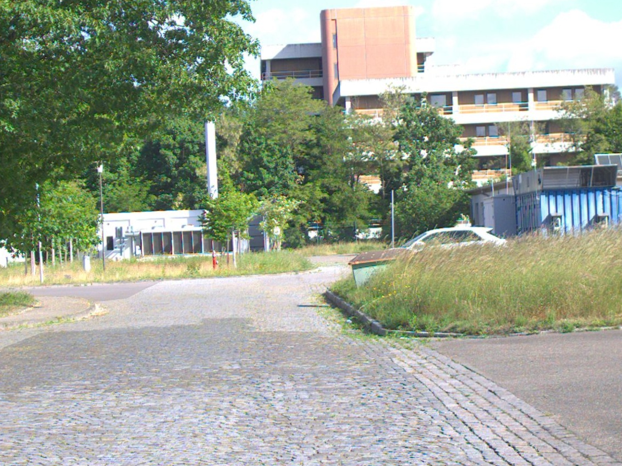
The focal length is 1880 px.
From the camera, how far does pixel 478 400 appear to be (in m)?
17.3

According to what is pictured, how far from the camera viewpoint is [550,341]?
25.3 meters

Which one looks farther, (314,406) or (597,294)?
(597,294)

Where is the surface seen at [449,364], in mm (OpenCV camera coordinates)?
(1661, 1565, 22642)

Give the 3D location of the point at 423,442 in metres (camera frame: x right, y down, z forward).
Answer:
(0.84, 1.55, 14.03)

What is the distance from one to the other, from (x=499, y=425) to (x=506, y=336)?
12.4 meters

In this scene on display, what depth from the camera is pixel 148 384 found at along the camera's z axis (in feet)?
66.1

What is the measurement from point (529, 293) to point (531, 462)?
52.5 feet

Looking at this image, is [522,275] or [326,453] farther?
[522,275]

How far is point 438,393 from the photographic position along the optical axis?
18.0 metres

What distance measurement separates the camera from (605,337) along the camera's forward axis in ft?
84.8

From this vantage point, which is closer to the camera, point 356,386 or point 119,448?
point 119,448

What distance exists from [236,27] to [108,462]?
29.1m

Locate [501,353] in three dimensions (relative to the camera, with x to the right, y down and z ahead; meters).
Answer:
(2.38, 1.50, 23.63)

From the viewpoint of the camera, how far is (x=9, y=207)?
48.6 metres

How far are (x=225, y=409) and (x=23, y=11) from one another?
25697mm

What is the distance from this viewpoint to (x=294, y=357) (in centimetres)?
2475

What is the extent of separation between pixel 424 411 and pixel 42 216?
35.8m

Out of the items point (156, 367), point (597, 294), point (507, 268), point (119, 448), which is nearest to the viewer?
point (119, 448)

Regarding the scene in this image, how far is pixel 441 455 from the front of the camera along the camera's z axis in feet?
43.3

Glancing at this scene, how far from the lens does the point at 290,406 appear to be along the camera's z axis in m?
17.1

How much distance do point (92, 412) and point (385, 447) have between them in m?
3.88

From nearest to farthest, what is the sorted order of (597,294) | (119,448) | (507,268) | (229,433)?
(119,448) → (229,433) → (597,294) → (507,268)
